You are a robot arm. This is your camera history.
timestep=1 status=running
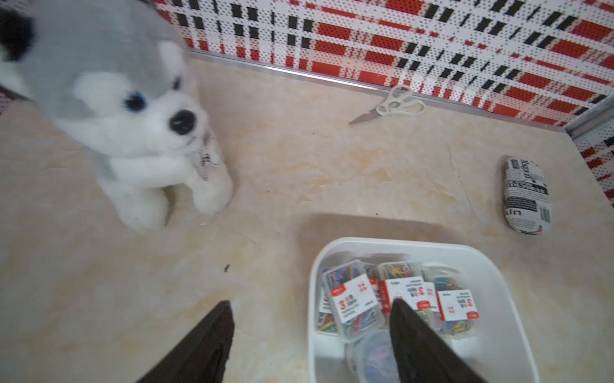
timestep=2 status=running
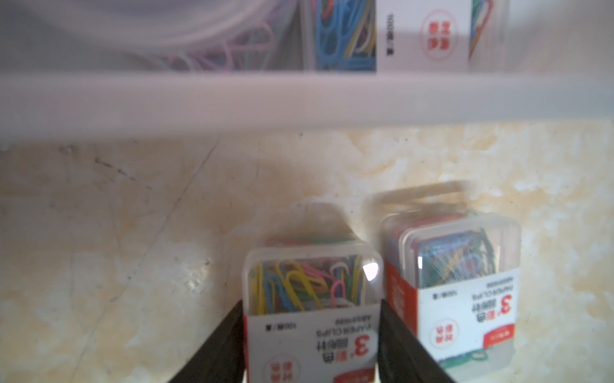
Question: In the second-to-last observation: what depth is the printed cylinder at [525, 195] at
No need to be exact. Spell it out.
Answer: thirty-eight centimetres

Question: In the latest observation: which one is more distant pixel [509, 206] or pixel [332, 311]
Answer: pixel [509, 206]

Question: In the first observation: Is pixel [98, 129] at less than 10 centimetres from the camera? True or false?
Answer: false

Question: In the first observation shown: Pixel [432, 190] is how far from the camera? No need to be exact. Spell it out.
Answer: thirty-nine centimetres

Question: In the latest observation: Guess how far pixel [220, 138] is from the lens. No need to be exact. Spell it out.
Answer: nine centimetres

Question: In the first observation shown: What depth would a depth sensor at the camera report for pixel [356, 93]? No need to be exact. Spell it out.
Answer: forty-seven centimetres

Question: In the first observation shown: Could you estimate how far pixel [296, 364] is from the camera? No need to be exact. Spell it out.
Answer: twenty-five centimetres

